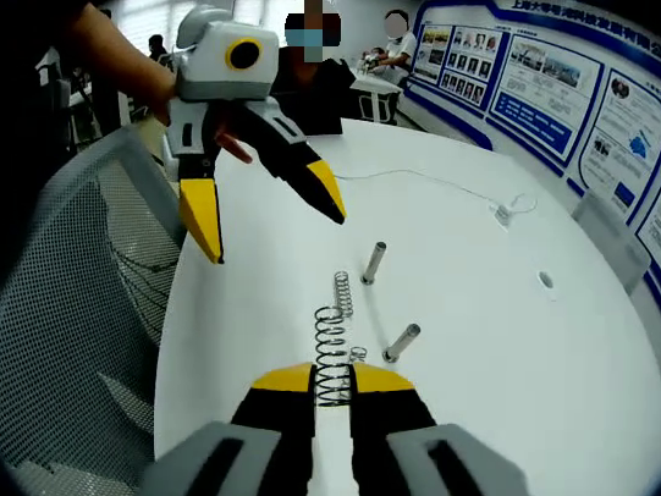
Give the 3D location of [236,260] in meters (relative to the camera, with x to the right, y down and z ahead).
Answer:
(-0.111, 0.015, 0.289)

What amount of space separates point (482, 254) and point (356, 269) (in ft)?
0.758

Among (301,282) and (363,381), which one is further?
(301,282)

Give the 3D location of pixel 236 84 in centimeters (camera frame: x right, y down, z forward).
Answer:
(-7.2, -12.3, 15.7)

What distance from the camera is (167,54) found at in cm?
236.0

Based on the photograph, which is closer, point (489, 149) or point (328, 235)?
point (328, 235)

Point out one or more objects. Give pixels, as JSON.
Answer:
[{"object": "mesh chair", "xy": [72, 309]}]

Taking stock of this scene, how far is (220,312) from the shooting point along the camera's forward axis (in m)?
0.239

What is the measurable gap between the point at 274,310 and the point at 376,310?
11.0 cm

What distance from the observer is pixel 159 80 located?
16.8 centimetres

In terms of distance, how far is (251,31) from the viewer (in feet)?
0.413

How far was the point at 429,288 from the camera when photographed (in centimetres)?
30.7

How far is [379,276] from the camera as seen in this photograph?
1.014 feet

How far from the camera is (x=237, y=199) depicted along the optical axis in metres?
0.372

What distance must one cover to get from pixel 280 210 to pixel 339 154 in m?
0.251

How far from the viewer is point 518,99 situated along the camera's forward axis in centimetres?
172.1

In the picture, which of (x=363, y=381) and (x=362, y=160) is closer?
(x=363, y=381)

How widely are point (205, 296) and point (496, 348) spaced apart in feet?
1.129
